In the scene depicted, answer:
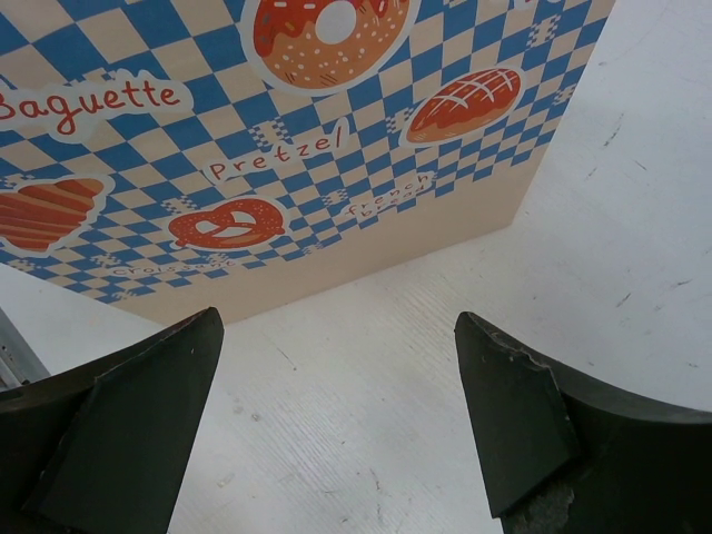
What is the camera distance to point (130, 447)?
3.55 inches

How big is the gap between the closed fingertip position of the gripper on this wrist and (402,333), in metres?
0.200

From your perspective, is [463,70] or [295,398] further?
[295,398]

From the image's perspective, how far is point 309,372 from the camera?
13.55 inches

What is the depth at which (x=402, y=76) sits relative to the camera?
14.7cm

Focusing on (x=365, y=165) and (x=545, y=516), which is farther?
(x=365, y=165)

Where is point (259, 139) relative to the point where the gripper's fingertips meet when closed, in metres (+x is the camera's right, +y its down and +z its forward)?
(-0.027, -0.063, 0.001)

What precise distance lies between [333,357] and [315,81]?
24.5cm

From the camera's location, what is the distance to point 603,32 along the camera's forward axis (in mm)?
375

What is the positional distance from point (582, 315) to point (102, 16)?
1.109ft

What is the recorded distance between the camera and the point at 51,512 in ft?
0.231

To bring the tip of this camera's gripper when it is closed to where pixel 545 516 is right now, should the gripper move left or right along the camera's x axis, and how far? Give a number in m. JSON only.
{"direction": "right", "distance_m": 0.042}

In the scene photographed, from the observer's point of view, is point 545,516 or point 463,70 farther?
point 463,70

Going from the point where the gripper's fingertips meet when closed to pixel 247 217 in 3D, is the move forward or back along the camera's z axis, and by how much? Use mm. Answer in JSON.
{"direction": "forward", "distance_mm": 47}

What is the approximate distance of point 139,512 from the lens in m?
0.094

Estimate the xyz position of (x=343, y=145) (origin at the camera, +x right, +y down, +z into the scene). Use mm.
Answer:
(-5, -50, 169)

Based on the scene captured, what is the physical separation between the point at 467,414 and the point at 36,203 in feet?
0.957

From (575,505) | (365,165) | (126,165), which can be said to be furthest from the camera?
(365,165)

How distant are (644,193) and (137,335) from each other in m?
0.431

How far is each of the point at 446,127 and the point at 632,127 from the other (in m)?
0.258

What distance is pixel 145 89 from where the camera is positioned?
0.394 ft

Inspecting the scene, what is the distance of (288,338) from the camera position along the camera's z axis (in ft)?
1.153

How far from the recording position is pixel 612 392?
8.2 centimetres

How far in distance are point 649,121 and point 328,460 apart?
0.374m

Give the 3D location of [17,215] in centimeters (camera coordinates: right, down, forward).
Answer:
(-12.4, -2.1, 15.7)

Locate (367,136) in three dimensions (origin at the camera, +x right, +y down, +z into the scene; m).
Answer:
(0.004, -0.054, 0.170)

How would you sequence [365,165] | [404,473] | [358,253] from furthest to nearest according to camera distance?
[404,473] > [358,253] > [365,165]
